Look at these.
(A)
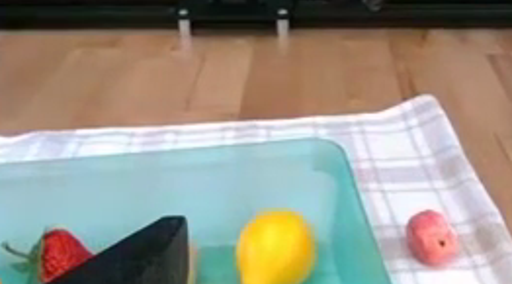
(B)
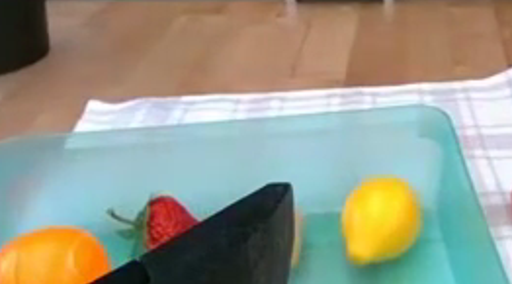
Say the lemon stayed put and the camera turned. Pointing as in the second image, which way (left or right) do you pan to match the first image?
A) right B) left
A)
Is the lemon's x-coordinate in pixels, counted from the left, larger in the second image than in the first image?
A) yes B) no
A)
